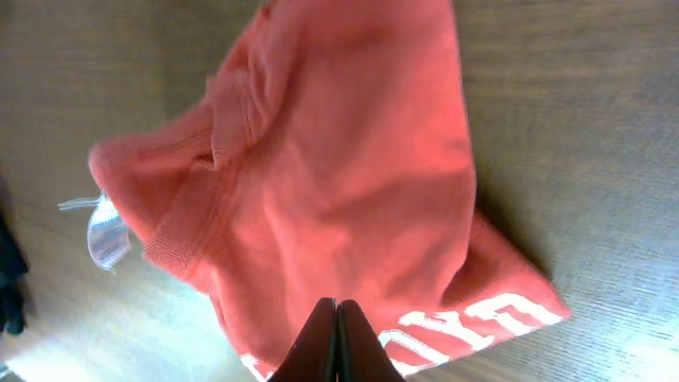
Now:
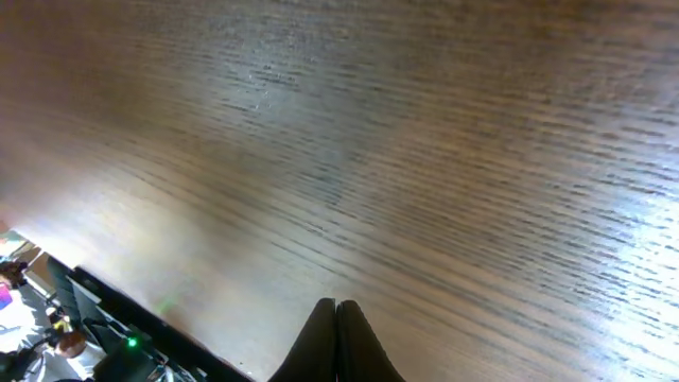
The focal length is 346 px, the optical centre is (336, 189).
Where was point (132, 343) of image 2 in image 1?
out of view
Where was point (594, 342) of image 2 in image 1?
out of view
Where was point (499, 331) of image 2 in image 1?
out of view
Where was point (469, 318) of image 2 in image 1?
out of view
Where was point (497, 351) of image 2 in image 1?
out of view
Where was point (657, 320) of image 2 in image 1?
out of view
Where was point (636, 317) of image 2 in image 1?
out of view
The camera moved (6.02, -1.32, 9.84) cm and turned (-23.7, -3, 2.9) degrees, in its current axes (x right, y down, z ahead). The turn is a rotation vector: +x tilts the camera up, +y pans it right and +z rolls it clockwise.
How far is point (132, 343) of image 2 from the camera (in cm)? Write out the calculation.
Match in image 1: out of view, so can't triangulate
Estimated depth ≈ 46.2 cm
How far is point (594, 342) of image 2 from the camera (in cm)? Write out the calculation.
Match in image 1: out of view, so can't triangulate
Estimated depth ≈ 9.2 cm
